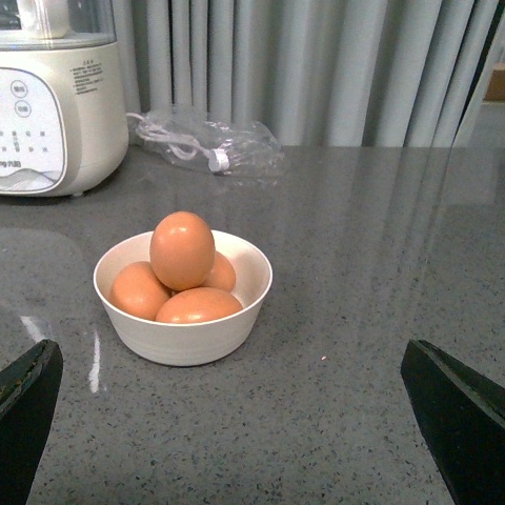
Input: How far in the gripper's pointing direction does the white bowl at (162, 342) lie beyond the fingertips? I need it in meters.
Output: About 0.11 m.
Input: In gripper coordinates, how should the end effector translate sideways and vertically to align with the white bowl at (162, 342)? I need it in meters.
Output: Move 0.02 m left and 0.09 m down.
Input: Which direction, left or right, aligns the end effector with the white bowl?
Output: Easy: left.
